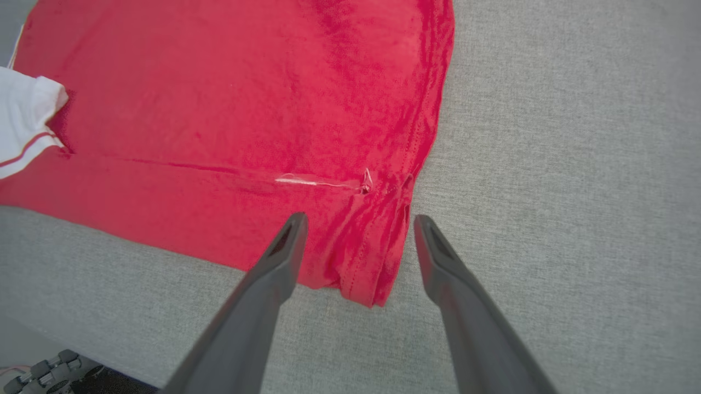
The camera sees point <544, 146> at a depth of 17 cm.
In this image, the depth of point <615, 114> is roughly 17 cm.
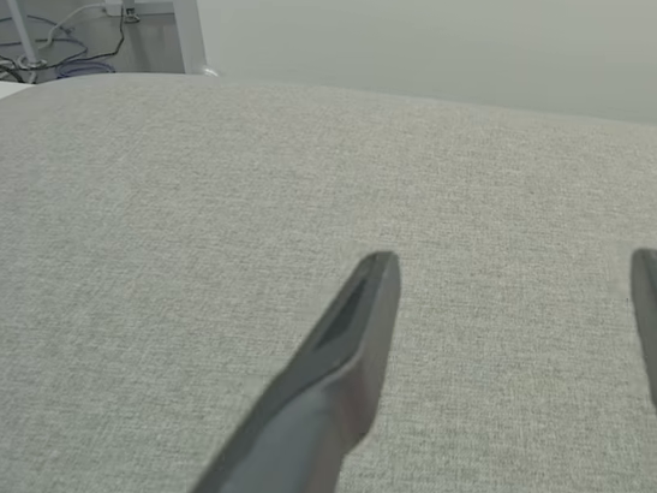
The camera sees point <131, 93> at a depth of 47 cm.
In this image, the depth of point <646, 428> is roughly 20 cm.
